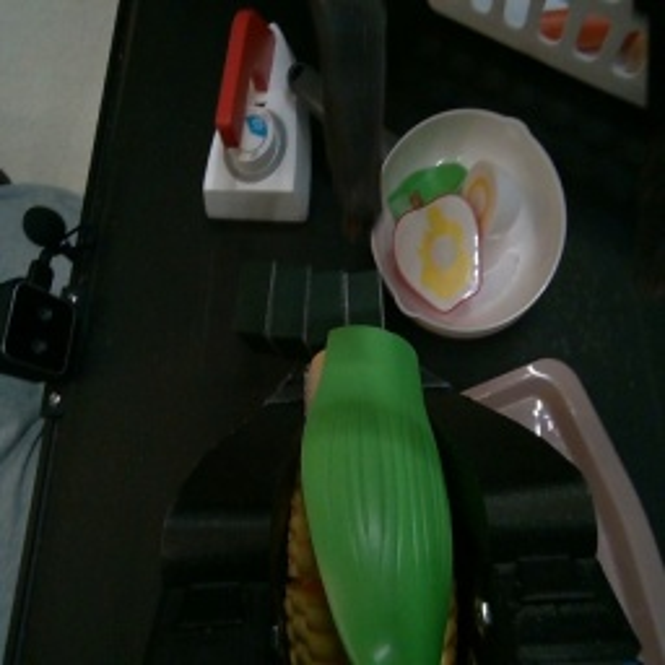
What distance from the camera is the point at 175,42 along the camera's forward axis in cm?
40.3

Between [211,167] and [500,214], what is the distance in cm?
20.8

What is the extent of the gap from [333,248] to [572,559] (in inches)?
9.83

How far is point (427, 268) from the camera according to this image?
0.831ft

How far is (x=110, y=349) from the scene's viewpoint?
1.023 ft

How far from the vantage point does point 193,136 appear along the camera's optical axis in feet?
1.19

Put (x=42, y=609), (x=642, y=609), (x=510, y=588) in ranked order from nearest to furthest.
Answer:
(x=510, y=588) < (x=642, y=609) < (x=42, y=609)

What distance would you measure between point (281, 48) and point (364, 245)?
142 millimetres

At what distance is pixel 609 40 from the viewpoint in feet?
0.86

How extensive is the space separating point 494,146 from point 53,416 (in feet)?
1.15

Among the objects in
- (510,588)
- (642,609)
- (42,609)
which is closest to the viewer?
(510,588)

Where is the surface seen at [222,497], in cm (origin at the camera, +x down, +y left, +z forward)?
(2.3, 2.1, 7.6)

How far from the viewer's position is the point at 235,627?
0.219 feet

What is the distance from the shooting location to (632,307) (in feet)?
0.84

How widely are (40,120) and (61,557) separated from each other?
1446 mm

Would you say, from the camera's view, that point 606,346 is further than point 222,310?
No

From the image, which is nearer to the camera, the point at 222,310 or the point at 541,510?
the point at 541,510

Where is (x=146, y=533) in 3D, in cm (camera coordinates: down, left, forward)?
(9.9, 12.2, 26.7)

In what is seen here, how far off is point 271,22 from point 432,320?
0.28m

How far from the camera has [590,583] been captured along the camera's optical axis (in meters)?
0.07

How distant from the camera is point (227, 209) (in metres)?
0.31

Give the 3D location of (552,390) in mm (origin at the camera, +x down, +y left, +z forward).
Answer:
(26, -132, 243)
